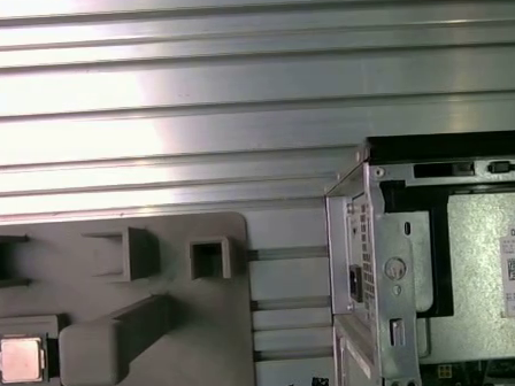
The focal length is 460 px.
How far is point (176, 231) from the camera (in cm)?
35.7
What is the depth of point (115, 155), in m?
0.364
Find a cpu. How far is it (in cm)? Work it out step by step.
Position in the image: (21, 360)
Edges: (21, 338), (21, 381)
Size in the image = 381 - 338 = 43 px
Actual size: about 3.3 cm
Depth = focal length * actual size / size in the image = 460 * 3.3 / 43 = 35.3 cm
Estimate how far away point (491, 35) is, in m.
0.372
